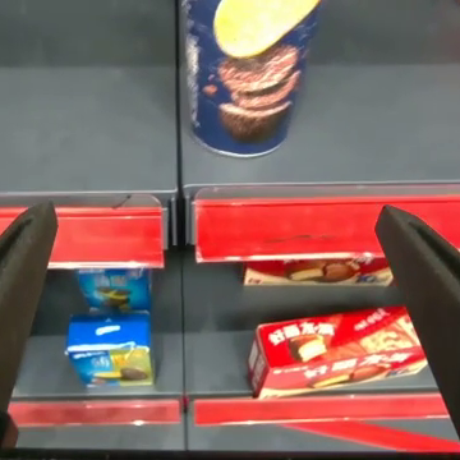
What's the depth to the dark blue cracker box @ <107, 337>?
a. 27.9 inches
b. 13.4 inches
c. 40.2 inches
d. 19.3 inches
d.
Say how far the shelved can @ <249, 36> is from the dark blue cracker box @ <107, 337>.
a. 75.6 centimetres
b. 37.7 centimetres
b.
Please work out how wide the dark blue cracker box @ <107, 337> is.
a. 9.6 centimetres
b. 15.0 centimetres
a.
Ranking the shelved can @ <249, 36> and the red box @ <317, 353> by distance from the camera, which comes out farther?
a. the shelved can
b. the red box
b.
